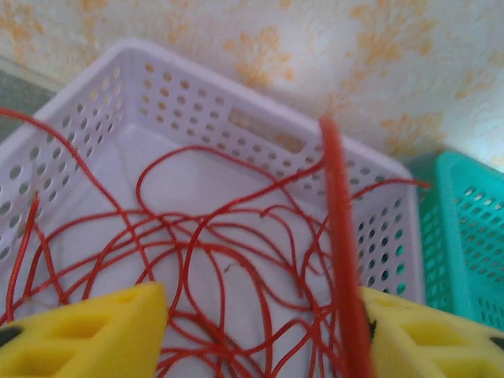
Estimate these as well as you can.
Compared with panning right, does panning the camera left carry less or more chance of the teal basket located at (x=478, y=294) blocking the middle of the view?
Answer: less
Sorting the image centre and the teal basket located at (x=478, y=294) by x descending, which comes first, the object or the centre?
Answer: the object
